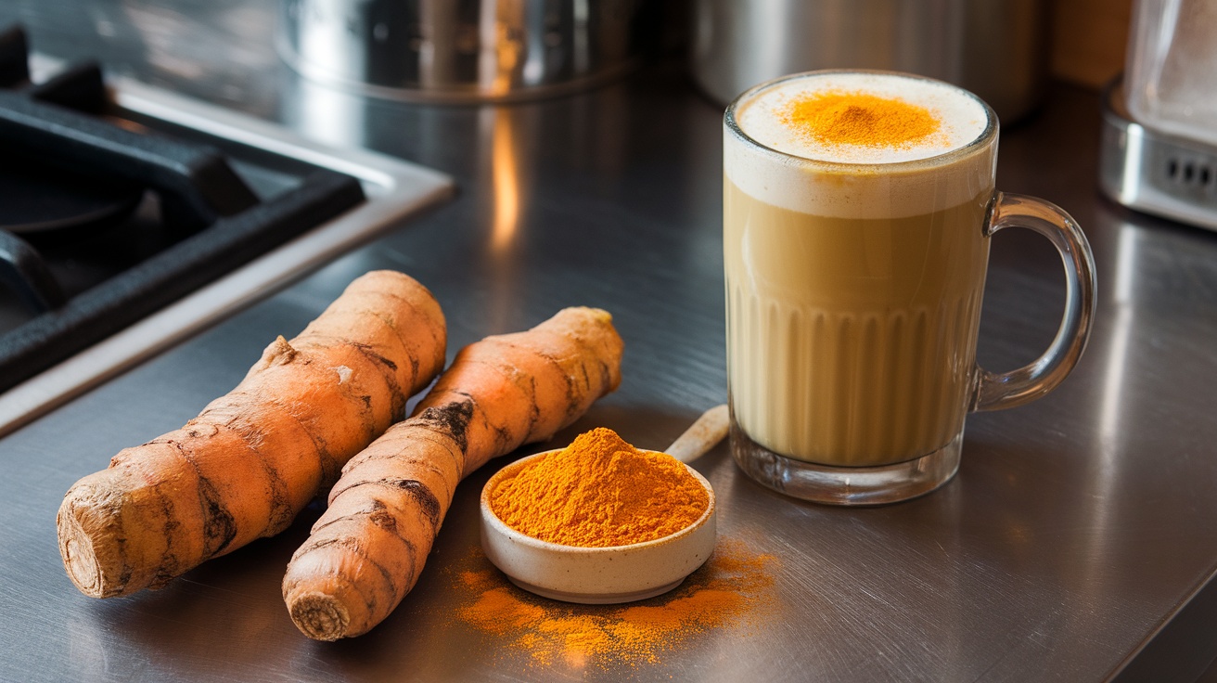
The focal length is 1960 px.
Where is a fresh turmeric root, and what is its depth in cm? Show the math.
Pixel: (254, 442)
Endpoints: (72, 581), (437, 307)
Apparent size = √((437 - 72)² + (581 - 307)²) = 456 px
Real size ≈ 13.4 cm
Depth = focal length × real size / apparent size = 1960 × 13.4 / 456 = 57.6 cm
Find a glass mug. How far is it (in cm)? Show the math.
Pixel: (869, 283)
Endpoints: (869, 502), (873, 74)
Apparent size = √((873 - 869)² + (502 - 74)²) = 428 px
Real size ≈ 13.0 cm
Depth = focal length × real size / apparent size = 1960 × 13.0 / 428 = 59.5 cm
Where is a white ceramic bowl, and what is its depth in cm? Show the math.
Pixel: (594, 562)
Endpoints: (482, 548), (703, 562)
Apparent size = √((703 - 482)² + (562 - 548)²) = 221 px
Real size ≈ 6.3 cm
Depth = focal length × real size / apparent size = 1960 × 6.3 / 221 = 55.9 cm
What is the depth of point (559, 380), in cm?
63.0
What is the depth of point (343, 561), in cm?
53.3
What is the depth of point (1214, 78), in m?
0.763
